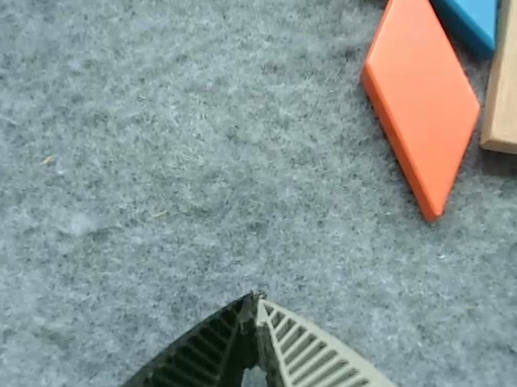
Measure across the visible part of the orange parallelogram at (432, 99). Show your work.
Physical size ≈ 2.6 cm
Endpoints: (381, 123), (469, 83)
Size in the image = √((469 - 381)² + (123 - 83)²) = 97 px
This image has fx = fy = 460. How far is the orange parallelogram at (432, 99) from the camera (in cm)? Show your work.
Distance = focal length · physical size / size in the image = 460 · 2.6 / 97 = 12.3 cm
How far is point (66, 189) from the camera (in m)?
0.141
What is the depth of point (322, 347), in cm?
10.2
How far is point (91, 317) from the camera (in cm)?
13.8
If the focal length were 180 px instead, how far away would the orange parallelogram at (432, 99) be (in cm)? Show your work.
Distance = focal length · physical size / size in the image = 180 · 2.6 / 97 = 4.8 cm
